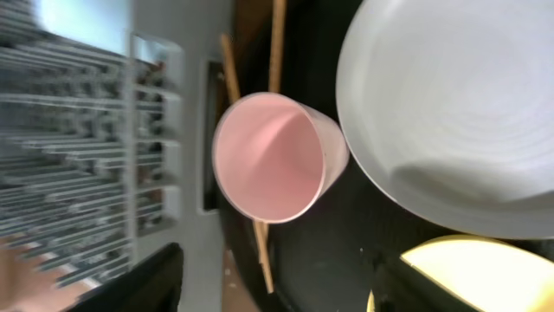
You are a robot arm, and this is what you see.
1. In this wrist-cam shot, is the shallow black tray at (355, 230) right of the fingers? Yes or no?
Yes.
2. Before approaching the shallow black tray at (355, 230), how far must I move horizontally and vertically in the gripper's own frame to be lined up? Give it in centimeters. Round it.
right by 6, down by 8
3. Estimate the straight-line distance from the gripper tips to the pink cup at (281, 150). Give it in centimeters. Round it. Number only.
13
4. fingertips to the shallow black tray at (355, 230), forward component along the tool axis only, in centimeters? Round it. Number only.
11
